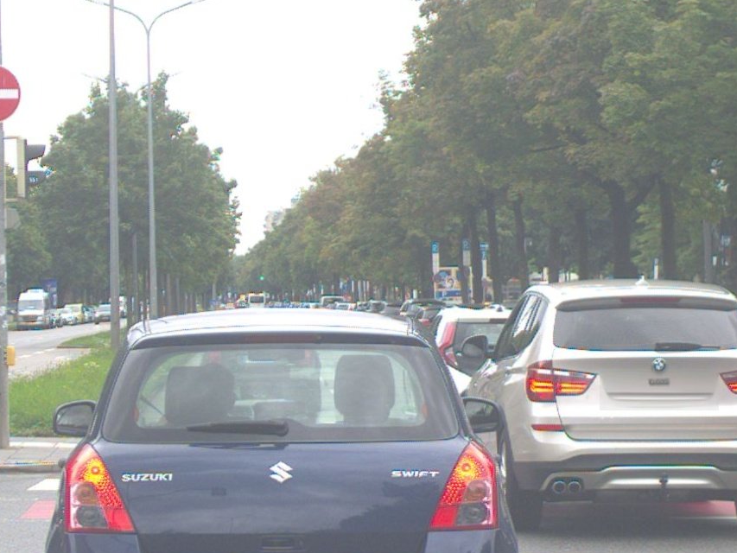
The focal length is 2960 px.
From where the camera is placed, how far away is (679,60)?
4242cm

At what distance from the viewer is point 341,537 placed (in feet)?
31.8

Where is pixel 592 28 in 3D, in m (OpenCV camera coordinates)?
(3.98, -4.39, 52.83)

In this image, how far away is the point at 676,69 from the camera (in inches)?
1728

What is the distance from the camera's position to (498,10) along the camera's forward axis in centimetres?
6441

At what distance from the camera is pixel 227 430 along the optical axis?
10.2m

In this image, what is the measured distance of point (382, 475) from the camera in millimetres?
9764

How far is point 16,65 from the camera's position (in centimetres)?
2953

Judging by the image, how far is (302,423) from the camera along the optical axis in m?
10.1

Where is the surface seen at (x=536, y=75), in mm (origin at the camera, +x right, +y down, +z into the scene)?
(3026, -3599, 53674)

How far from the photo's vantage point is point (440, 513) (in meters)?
9.74

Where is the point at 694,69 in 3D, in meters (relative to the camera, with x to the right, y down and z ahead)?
(4.62, -2.92, 42.18)

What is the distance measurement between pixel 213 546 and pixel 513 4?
188 feet
